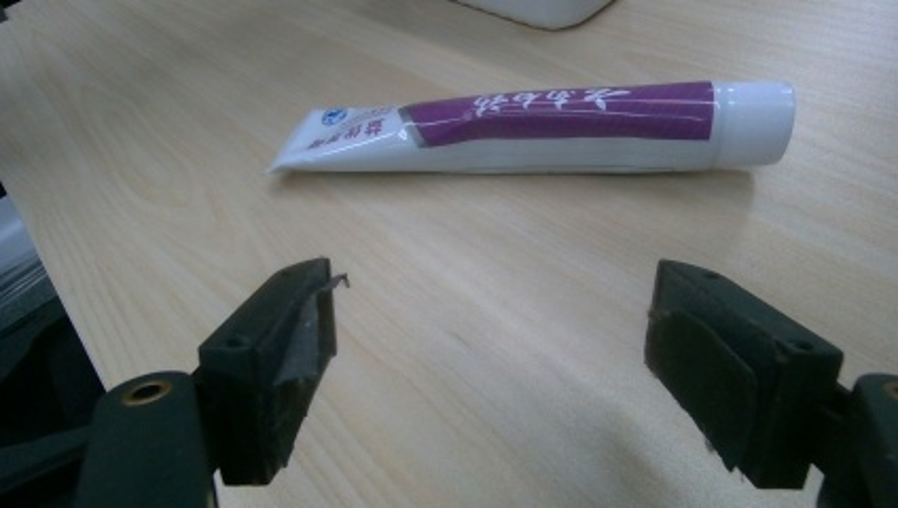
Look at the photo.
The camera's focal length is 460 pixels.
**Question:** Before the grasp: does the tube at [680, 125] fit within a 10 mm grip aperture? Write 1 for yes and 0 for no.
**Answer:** 0

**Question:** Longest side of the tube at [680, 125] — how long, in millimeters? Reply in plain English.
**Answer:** Looks like 194 mm.

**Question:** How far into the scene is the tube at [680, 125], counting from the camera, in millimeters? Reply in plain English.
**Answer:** I'd say 151 mm.

